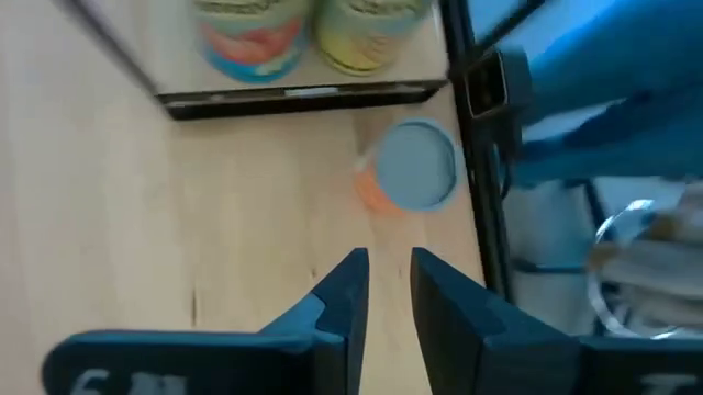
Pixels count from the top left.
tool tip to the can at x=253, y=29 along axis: 0.089m.
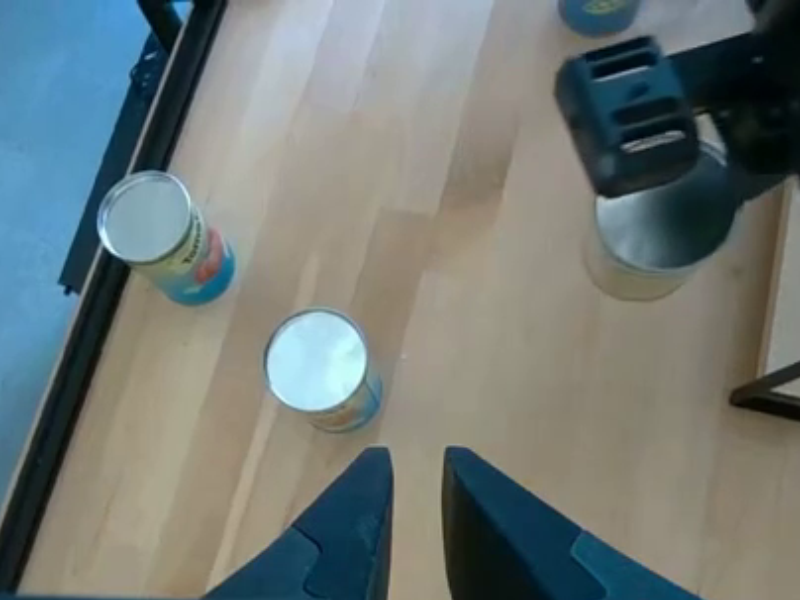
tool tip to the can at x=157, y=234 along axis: 0.352m.
